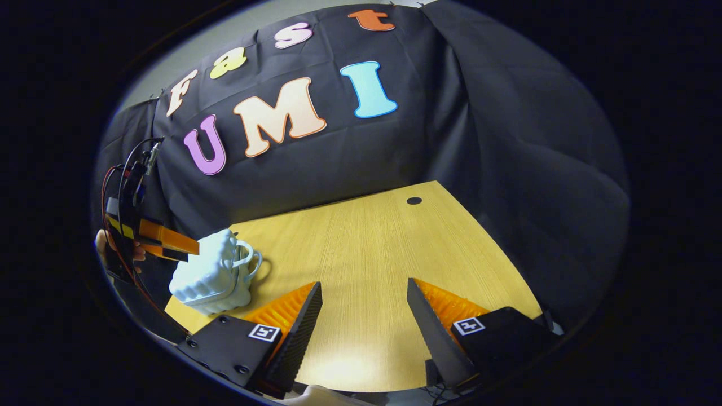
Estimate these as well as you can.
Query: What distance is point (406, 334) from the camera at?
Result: It's 237 mm away.
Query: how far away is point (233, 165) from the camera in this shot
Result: About 684 mm from the camera.
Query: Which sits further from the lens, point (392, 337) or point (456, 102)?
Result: Point (456, 102) lies farther out.
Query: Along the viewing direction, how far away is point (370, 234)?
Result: Approximately 535 mm.
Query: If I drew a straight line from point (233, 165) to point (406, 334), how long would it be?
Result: Estimated: 944 mm.
